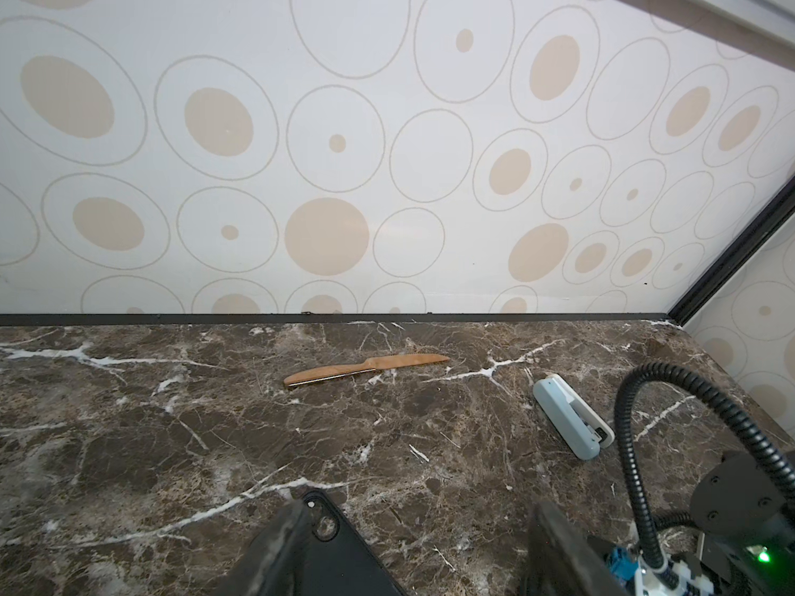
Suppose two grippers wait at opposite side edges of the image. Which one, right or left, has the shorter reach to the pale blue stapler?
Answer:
right
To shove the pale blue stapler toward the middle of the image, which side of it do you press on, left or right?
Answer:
right
